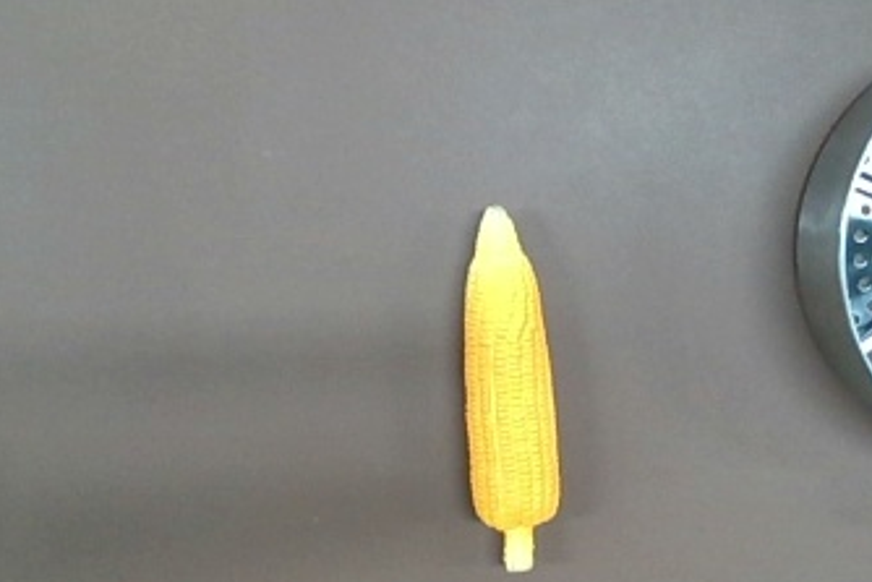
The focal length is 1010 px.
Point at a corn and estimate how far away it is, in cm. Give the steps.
Location: (505, 345)
Edge pixels: (495, 207), (521, 569)
Size in the image = √((521 − 495)² + (569 − 207)²) = 363 px
Physical size ≈ 20.6 cm
Distance = focal length × physical size ÷ size in the image = 1010 × 20.6 ÷ 363 = 57.3 cm
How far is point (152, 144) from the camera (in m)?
0.572
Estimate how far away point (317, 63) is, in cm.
56.4
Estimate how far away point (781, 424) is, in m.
0.595
